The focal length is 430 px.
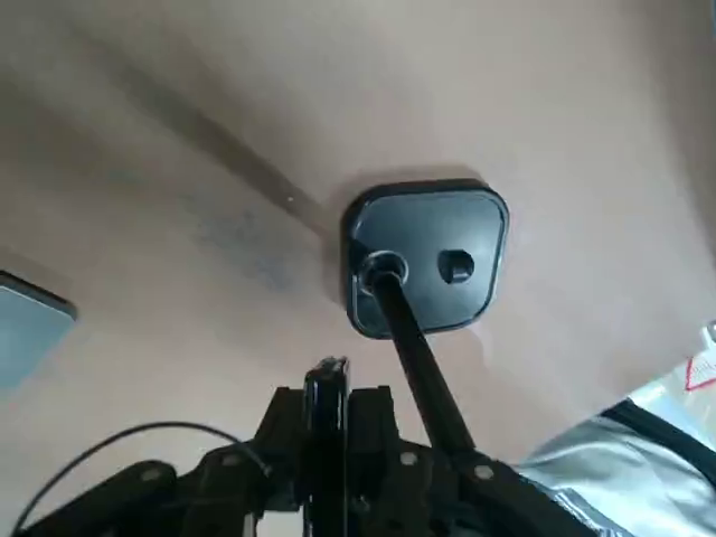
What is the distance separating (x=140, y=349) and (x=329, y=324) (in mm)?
148

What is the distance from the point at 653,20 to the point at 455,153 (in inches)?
5.60

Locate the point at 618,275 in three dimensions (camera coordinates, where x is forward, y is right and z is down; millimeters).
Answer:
(404, 241, 2)

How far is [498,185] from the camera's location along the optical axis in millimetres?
314

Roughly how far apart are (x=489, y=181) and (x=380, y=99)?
10.3 cm

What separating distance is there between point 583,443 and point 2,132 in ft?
2.623

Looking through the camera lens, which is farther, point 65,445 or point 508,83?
point 65,445

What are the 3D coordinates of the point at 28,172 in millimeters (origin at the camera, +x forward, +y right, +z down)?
(241, -187, -56)

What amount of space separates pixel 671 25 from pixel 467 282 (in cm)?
21.0

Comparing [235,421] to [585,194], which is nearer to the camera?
[585,194]

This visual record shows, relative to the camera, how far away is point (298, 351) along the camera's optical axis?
14.65 inches

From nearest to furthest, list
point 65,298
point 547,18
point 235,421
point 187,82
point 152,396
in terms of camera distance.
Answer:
point 187,82 < point 547,18 < point 65,298 < point 152,396 < point 235,421

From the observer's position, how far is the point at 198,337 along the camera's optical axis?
339 millimetres

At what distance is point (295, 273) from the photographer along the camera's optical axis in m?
0.322

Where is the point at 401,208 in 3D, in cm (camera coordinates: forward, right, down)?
(29.0, 2.6, -4.3)

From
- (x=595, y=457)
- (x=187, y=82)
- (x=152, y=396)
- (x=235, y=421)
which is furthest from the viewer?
(x=595, y=457)

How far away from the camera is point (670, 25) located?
0.886 ft

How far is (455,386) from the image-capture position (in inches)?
17.87

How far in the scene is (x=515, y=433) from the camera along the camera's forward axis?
54.5 cm

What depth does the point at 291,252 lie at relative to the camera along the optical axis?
31.0 centimetres

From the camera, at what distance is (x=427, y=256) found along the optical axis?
1.042ft

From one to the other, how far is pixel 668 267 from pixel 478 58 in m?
0.300

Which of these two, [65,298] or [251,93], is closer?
[251,93]
